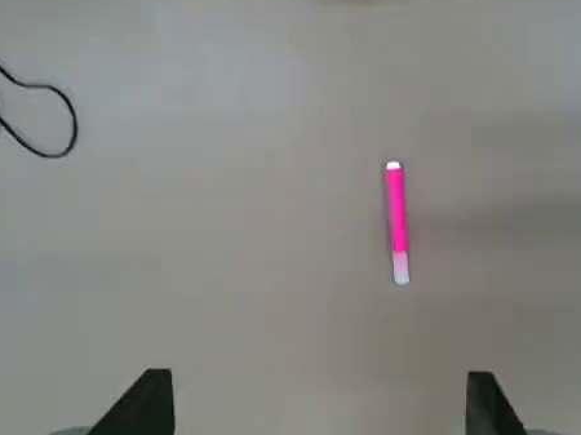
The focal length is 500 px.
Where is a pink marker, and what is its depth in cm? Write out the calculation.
Position in the image: (397, 221)
Edges: (394, 161), (401, 284)
Apparent size = sqrt((401 - 394)^2 + (284 - 161)^2) = 123 px
True size: about 13.5 cm
Depth = focal length * true size / apparent size = 500 * 13.5 / 123 = 54.9 cm
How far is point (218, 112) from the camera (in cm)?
52.6
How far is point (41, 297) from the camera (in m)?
0.58
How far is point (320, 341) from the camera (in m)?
0.58
